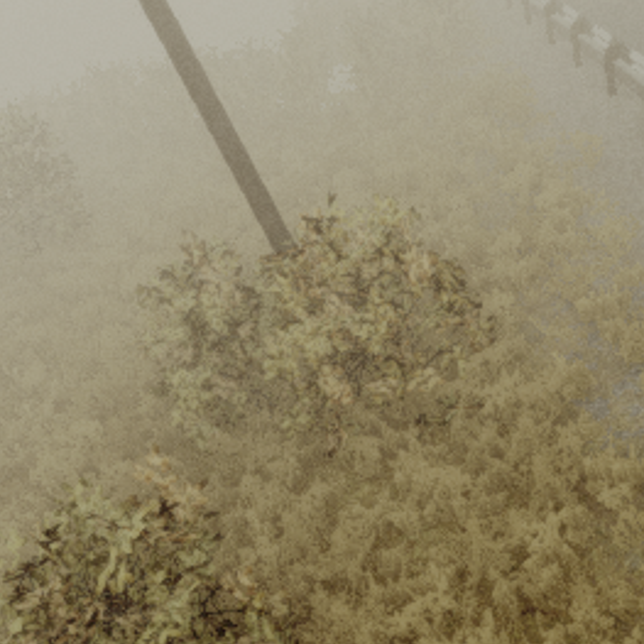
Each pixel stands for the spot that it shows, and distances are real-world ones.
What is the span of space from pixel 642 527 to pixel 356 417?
11.1 ft

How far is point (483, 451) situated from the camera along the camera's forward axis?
26.1 ft

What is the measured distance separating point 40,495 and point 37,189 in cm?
808

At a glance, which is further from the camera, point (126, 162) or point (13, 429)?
point (126, 162)

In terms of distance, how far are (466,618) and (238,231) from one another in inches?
389

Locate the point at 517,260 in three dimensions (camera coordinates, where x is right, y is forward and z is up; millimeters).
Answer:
(2780, 10844, 837)

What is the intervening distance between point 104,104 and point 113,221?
6.80m

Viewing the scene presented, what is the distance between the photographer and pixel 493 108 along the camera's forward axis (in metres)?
15.6

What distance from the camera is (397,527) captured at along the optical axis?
306 inches

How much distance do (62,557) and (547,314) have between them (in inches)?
249

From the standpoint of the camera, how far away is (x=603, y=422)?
25.7ft

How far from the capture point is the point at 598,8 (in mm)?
18253

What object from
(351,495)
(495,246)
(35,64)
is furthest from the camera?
(35,64)

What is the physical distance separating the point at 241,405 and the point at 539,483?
3756mm

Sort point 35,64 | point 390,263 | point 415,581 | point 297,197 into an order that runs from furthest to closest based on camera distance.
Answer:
point 35,64, point 297,197, point 390,263, point 415,581

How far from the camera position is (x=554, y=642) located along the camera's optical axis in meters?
5.88

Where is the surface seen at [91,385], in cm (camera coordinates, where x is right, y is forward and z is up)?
(-305, 1082, -89)

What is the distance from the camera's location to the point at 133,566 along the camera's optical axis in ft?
20.4

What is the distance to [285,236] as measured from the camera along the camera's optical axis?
9875 mm

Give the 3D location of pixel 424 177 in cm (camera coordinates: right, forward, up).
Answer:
(172, 1273, 231)

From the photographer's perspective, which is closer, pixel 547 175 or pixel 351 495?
pixel 351 495

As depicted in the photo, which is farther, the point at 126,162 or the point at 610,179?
the point at 126,162
